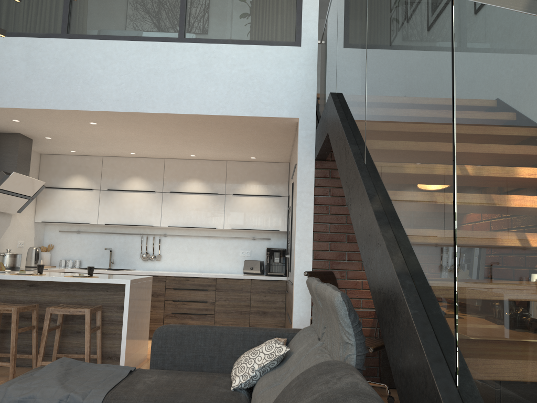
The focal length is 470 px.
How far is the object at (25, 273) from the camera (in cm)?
435.1
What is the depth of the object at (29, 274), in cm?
438.7
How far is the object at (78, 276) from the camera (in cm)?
431.2
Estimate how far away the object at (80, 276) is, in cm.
435.3
